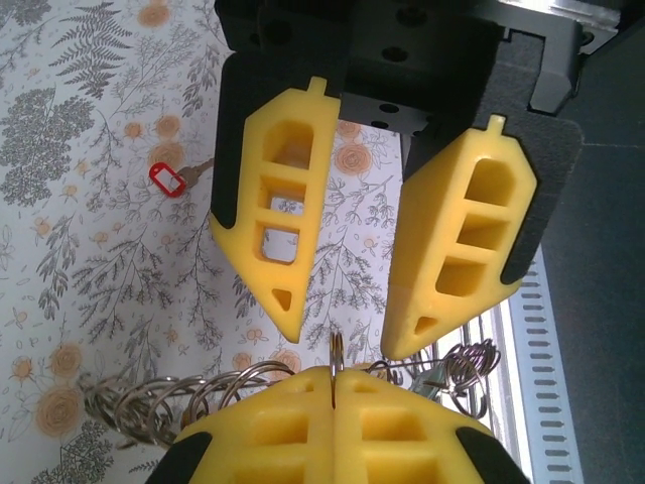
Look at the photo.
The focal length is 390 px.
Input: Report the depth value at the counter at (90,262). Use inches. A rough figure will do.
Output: ~15 in
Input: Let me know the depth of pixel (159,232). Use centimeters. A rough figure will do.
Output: ~39 cm
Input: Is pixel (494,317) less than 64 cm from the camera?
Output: yes
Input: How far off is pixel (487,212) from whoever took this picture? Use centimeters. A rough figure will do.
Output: ~9 cm
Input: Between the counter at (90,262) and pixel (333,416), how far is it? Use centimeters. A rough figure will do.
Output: ~39 cm
